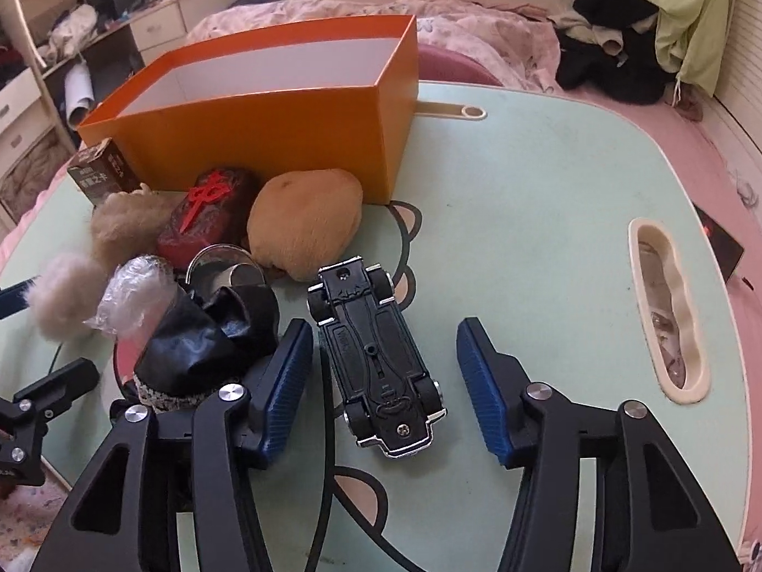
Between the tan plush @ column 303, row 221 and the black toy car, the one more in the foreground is the black toy car.
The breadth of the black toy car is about 1.0 in.
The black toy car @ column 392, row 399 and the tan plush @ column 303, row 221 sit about 3.0 in from each other.
